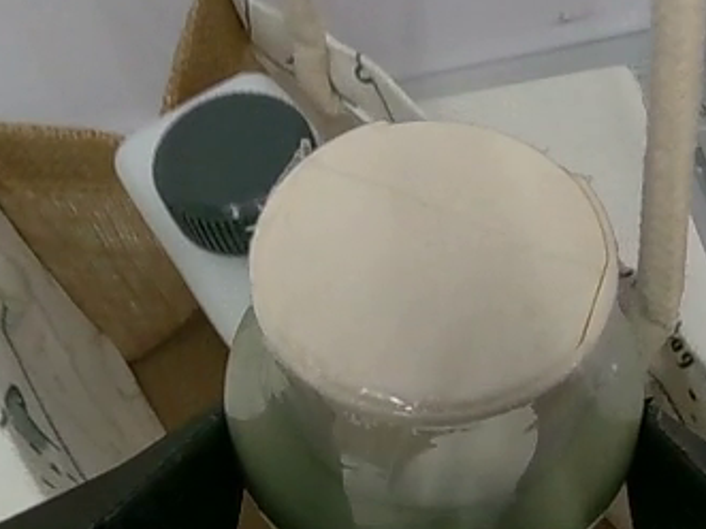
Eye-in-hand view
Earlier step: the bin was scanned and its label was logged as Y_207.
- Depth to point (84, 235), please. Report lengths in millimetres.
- Somewhere near 267 millimetres.
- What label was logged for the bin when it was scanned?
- Y_207
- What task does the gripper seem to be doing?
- It seems to be picking up or placing a container at a fabric-sided bag or bin.
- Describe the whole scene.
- A greenish container with a wide cream top is in the foreground, with dark gripper fingers on either side of it. Behind it is a white container with a dark ribbed cap, next to brown woven material and pale printed fabric. A thick cream rope handle hangs on the right, and a pale surface fills the background.
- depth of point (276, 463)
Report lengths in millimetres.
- 116 millimetres, roughly.
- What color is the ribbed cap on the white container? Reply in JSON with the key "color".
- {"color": "dark gray-green"}
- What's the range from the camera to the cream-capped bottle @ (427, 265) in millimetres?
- The camera is 95 millimetres from the cream-capped bottle @ (427, 265).
